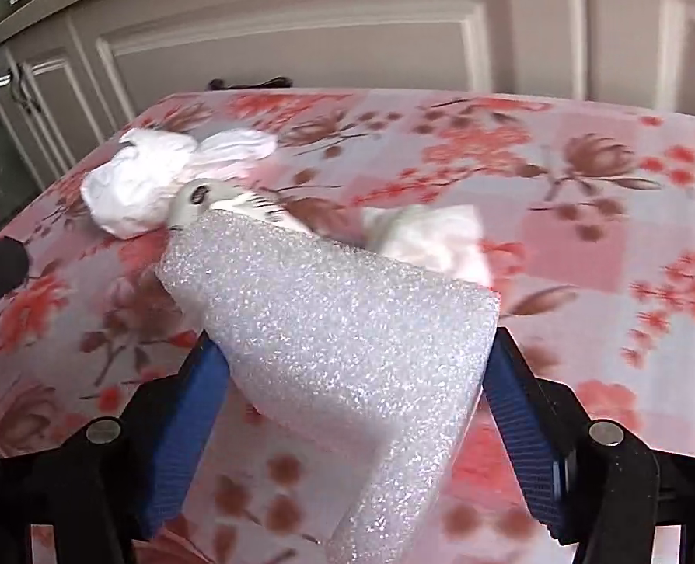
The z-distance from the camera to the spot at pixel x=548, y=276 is 0.212 metres.
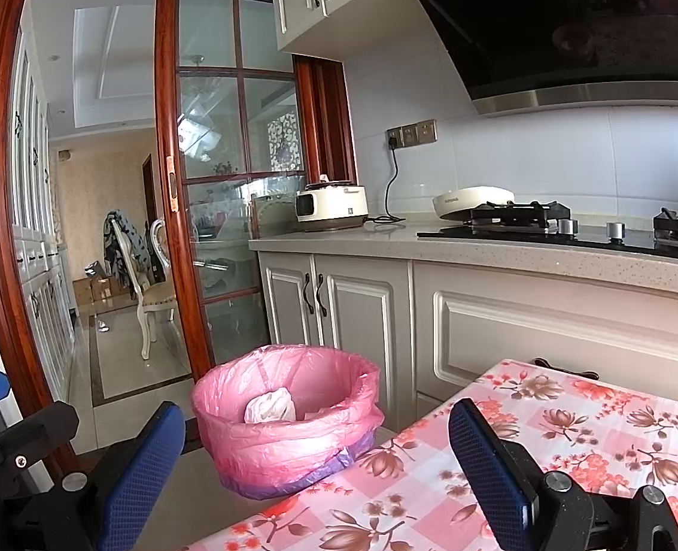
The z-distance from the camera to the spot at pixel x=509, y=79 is 0.903 metres.
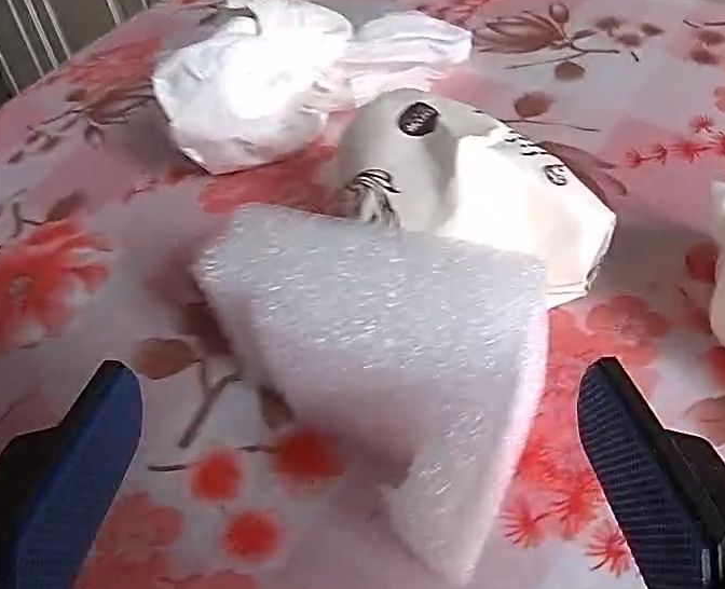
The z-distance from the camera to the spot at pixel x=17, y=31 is 1.029 metres.
